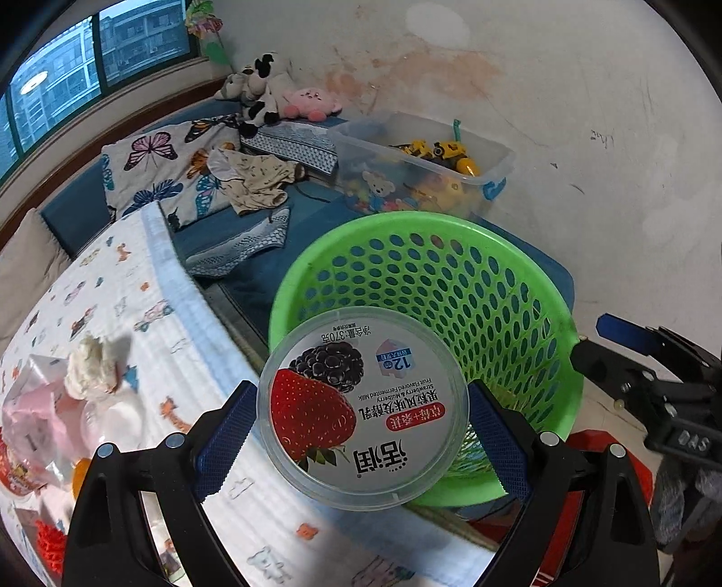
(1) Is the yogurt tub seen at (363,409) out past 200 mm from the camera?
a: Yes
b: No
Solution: b
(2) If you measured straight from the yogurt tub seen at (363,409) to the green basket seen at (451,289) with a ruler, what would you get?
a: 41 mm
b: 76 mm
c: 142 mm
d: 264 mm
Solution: d
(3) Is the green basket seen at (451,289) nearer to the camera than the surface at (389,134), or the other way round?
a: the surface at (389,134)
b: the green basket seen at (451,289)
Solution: b
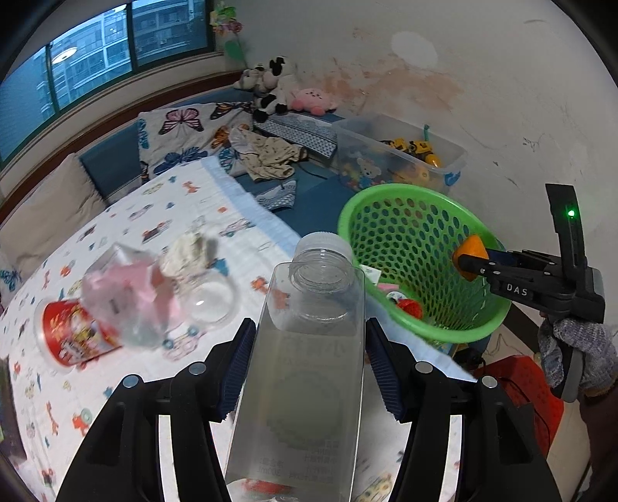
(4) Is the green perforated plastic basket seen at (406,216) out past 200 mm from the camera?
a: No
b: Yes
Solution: b
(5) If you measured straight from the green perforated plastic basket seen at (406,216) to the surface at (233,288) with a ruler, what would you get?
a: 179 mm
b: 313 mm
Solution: b
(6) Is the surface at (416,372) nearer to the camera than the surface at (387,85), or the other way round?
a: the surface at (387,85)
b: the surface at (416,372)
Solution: b
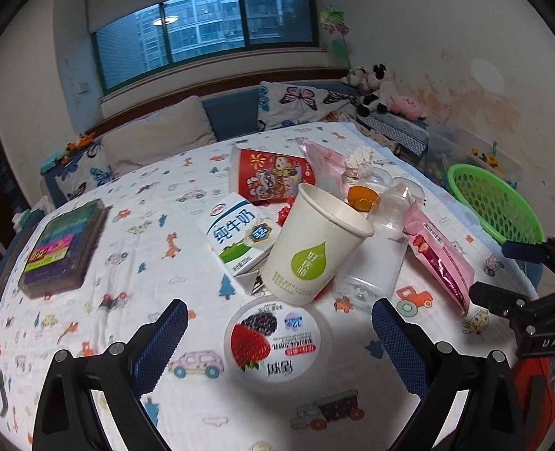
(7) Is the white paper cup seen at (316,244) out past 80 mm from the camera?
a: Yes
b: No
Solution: a
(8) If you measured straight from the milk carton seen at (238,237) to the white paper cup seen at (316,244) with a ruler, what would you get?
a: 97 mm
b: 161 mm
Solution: a
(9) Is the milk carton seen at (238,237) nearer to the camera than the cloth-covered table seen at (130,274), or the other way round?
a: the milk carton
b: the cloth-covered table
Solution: a
